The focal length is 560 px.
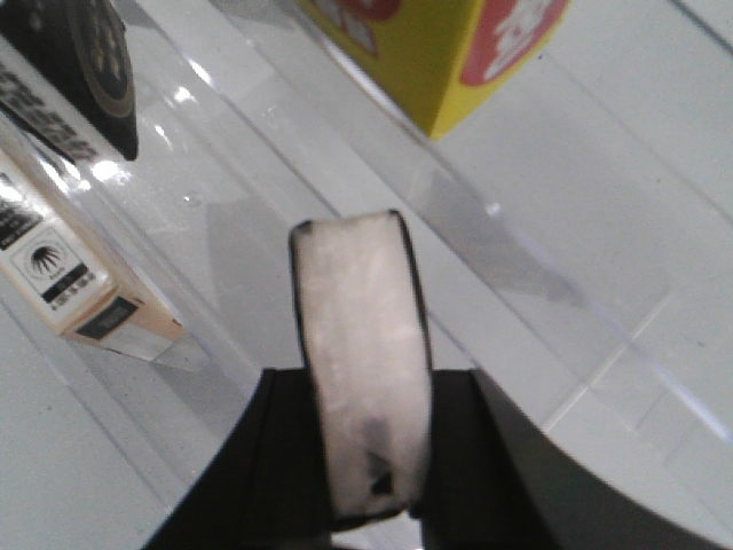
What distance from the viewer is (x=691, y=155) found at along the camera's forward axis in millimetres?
283

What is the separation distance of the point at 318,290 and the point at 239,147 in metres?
0.190

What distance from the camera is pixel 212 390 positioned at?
9.75 inches

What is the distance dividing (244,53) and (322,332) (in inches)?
8.91

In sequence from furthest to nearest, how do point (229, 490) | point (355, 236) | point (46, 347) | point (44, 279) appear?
point (46, 347) > point (44, 279) > point (355, 236) > point (229, 490)

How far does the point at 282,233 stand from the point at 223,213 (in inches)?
1.14

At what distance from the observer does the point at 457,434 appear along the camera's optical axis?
0.096m

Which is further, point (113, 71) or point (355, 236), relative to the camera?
point (113, 71)

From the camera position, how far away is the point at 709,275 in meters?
0.270

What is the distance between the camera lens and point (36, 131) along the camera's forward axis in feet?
0.546

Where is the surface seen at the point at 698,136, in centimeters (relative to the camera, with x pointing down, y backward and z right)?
(-6.3, -28.6, 16.8)

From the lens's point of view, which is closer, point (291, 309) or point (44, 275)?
point (44, 275)

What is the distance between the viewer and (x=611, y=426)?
255 mm

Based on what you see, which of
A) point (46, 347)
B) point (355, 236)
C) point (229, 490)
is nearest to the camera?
point (229, 490)

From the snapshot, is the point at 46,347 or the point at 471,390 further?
the point at 46,347

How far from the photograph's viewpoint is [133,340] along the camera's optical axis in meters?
0.209

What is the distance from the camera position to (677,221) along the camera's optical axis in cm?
27.4

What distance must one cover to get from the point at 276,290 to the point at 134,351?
66mm

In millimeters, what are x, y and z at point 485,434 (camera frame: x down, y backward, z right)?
(29, -96, 21)

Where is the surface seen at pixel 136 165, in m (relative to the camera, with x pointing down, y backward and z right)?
(-0.045, -0.268, -0.107)

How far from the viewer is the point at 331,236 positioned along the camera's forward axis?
0.103 m

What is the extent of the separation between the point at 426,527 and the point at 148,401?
0.182m

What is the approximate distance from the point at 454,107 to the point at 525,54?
1.9 cm
